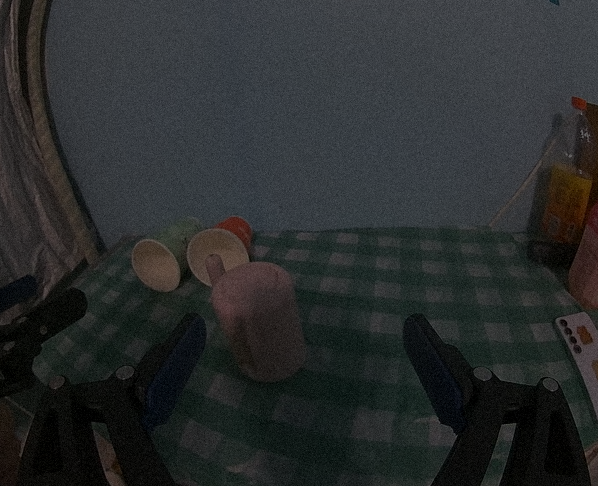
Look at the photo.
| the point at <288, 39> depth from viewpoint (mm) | 318 |
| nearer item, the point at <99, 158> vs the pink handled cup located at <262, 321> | pink handled cup located at <262, 321> |
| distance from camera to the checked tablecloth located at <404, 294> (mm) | 312 |
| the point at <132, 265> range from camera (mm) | 444 |
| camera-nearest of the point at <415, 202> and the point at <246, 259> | point at <246, 259> |
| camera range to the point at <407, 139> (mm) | 366 |
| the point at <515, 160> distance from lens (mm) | 328 |
